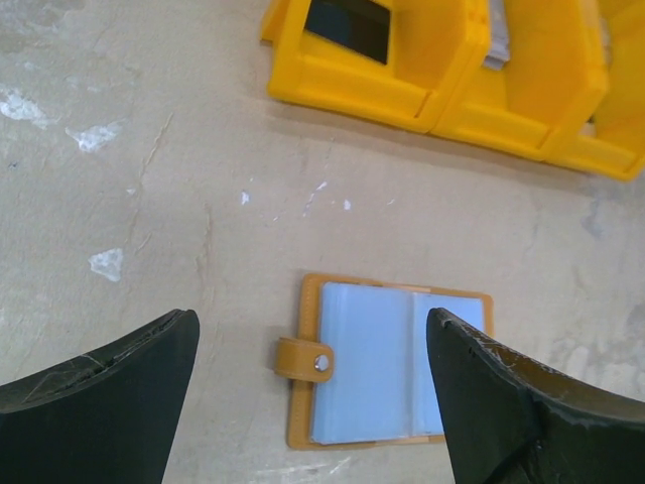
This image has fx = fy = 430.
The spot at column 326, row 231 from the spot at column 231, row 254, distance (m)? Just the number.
0.065
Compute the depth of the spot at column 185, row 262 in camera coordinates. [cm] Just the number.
24.5
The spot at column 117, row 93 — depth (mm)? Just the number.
246
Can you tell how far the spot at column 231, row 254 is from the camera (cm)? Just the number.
25.7
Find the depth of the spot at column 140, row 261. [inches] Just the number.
9.3
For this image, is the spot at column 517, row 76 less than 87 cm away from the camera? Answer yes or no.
Yes.
